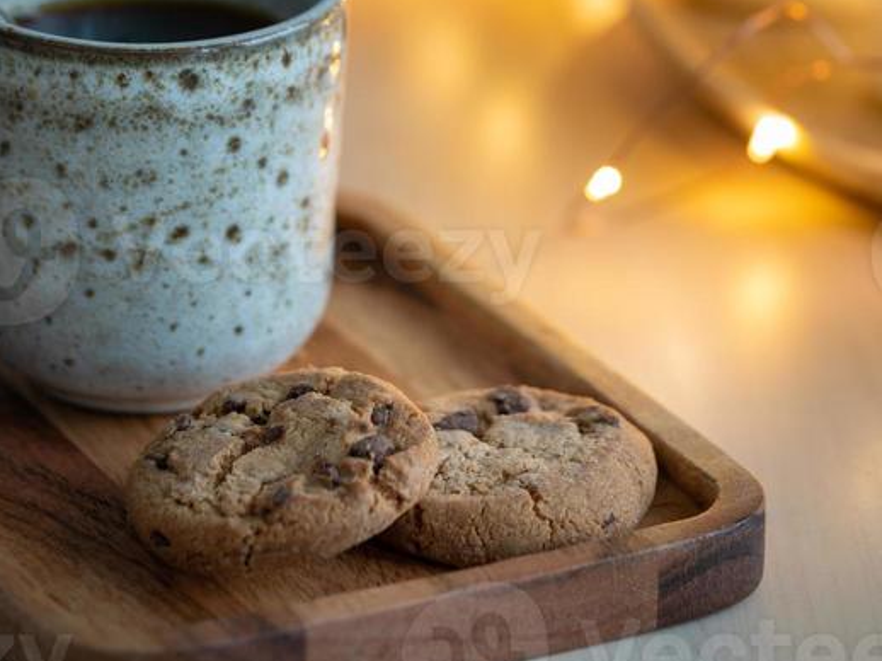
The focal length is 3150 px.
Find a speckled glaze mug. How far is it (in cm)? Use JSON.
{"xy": [143, 160], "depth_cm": 60.8}
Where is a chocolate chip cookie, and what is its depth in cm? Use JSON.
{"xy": [281, 471], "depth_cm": 57.2}
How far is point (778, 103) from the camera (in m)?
0.765
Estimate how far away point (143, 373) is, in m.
0.622
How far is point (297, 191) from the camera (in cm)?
62.8
